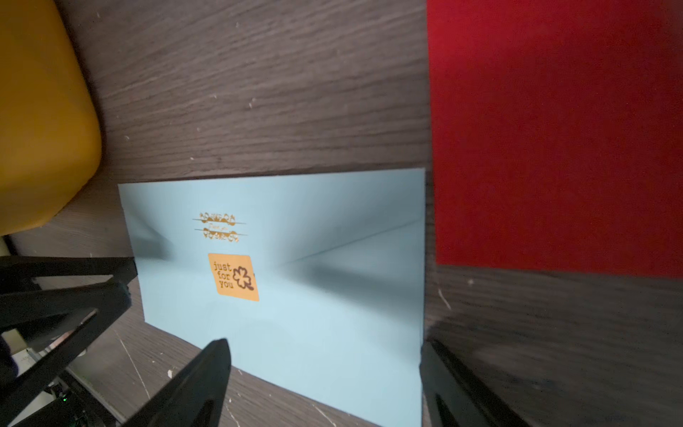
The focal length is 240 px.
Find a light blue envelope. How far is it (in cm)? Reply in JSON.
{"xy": [328, 232], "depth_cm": 10.5}
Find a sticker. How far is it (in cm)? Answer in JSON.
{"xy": [231, 267], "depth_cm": 14.1}
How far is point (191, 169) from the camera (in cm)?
13.9
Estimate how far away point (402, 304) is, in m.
0.095
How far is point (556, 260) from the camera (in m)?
0.069
